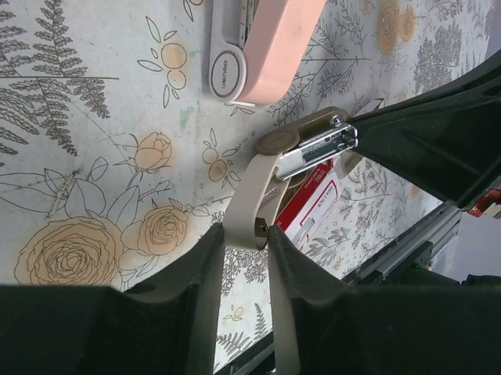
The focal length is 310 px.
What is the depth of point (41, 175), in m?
0.111
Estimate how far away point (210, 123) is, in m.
0.157
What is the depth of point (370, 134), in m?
0.184
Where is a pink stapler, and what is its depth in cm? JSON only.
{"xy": [260, 38], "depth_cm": 12.5}
